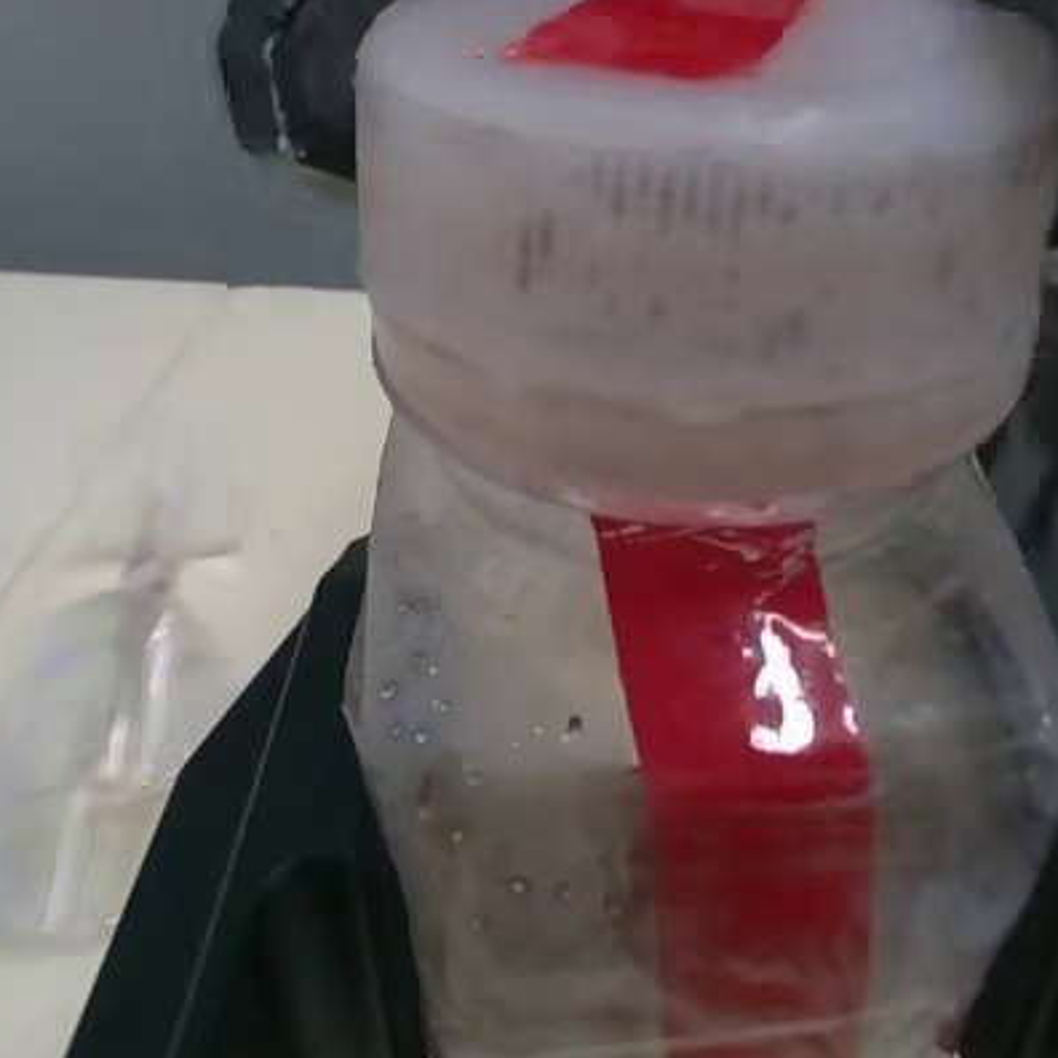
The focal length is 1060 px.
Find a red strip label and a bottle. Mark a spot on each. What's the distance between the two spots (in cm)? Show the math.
Red strip label: pixel (757, 770), depth ~ 5.6 cm
Bottle: pixel (714, 703), depth ~ 5.8 cm
Offset across the image ~ 0.4 cm
Depth offset = 5.8 - 5.6 = 0.2 cm
Total distance = sqrt(offset across the image**2 + depth offset**2) = sqrt(0.4**2 + 0.2**2) = 0.4 cm
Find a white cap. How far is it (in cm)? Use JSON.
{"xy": [749, 295], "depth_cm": 5.5}
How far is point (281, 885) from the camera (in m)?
0.058
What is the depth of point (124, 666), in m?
0.311
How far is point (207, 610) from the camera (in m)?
0.340
